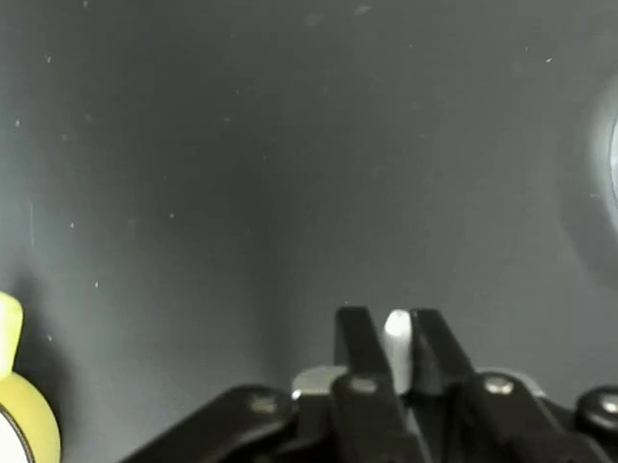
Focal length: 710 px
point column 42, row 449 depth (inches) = 11.0
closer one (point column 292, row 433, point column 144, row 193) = point column 292, row 433
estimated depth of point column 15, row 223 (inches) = 13.3
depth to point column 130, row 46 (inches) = 14.0
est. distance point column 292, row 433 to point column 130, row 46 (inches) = 11.1
